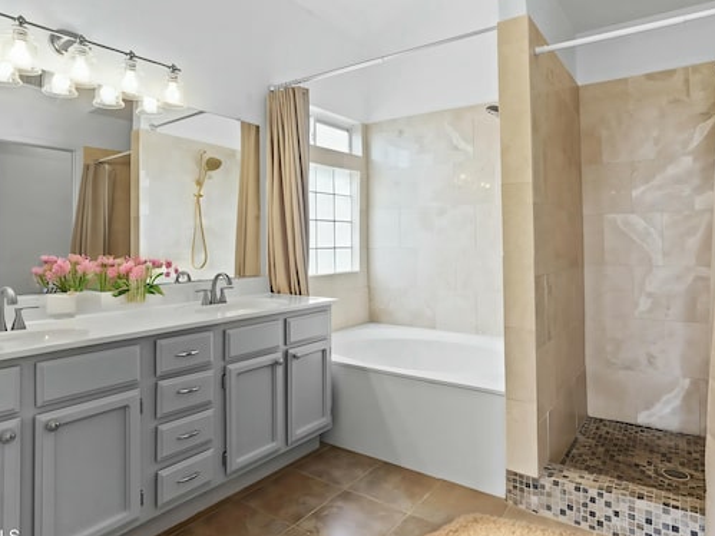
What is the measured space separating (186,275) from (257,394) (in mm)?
854

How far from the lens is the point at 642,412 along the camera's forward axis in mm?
2750

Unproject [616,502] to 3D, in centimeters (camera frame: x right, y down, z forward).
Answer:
(108, 98, 192)

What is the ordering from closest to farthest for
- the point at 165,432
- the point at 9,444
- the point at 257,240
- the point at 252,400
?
the point at 9,444, the point at 165,432, the point at 252,400, the point at 257,240

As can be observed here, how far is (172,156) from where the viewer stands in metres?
2.67

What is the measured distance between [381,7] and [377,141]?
1009 mm

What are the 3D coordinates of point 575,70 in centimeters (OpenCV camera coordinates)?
(136, -123, 283)

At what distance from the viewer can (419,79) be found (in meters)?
3.69

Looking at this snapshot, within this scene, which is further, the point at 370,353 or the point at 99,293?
the point at 370,353

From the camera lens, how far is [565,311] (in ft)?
8.19

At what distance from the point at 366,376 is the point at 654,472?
59.6 inches

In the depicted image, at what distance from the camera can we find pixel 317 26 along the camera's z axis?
3.44 m

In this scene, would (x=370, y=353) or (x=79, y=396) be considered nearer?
(x=79, y=396)

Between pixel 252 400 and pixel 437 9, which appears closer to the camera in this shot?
pixel 252 400

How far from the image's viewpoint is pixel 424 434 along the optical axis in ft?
8.21

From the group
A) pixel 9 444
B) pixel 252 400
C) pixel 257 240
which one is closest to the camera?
pixel 9 444

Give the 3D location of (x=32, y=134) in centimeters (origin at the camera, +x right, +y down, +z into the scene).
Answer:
(-143, -59, 211)

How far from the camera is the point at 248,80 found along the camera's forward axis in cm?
299

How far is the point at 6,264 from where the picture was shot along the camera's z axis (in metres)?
2.03

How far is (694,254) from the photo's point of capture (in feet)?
8.48

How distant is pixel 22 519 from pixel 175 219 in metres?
1.56

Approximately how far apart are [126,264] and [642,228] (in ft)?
9.51

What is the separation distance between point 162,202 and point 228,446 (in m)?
1.35
